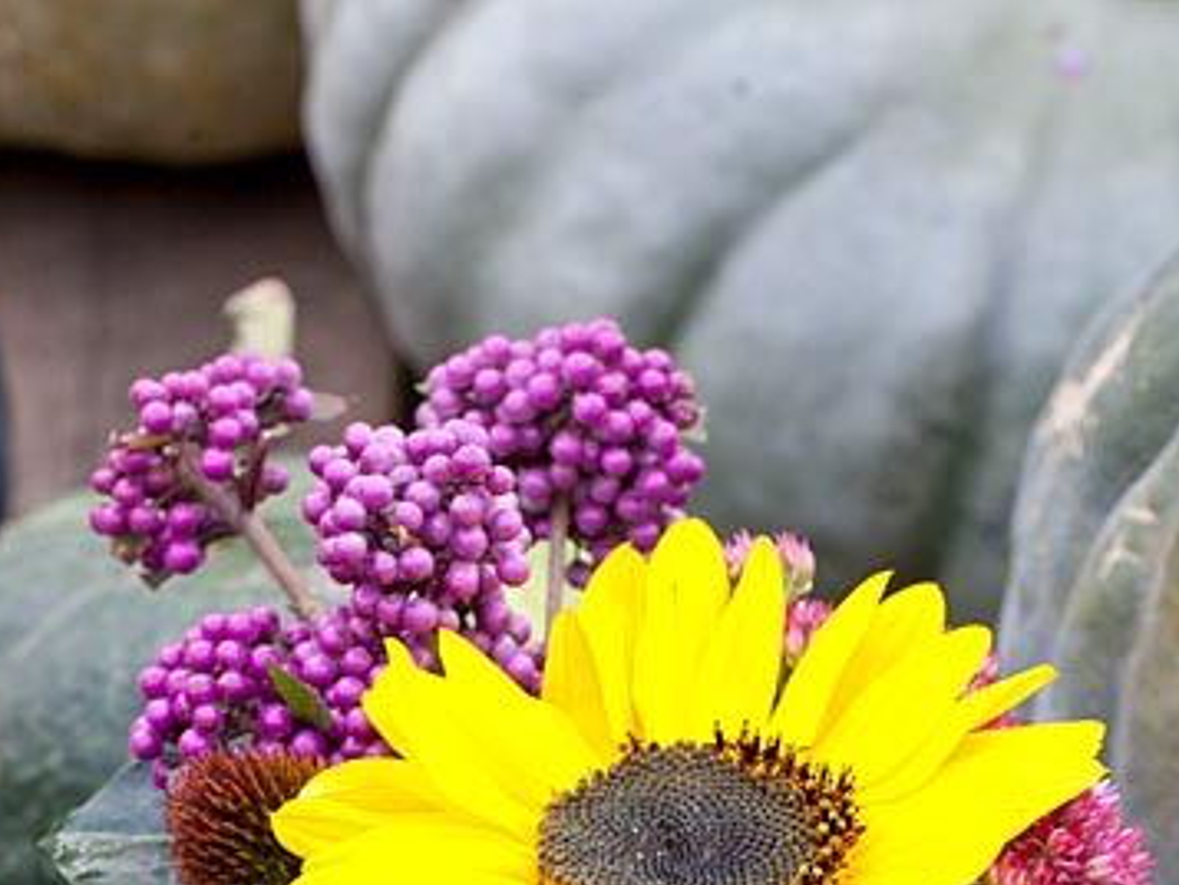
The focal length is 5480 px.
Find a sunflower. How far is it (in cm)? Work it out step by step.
Pixel: (691, 820)
Opposite edges: (295, 853), (1094, 780)
Apparent span = √((1094 − 295)² + (853 − 780)²) = 802 px
True span ≈ 11.4 cm
Depth = focal length × true span / apparent span = 5480 × 11.4 / 802 = 77.9 cm
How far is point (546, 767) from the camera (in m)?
0.787
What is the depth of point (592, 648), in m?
0.791
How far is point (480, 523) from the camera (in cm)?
80.7
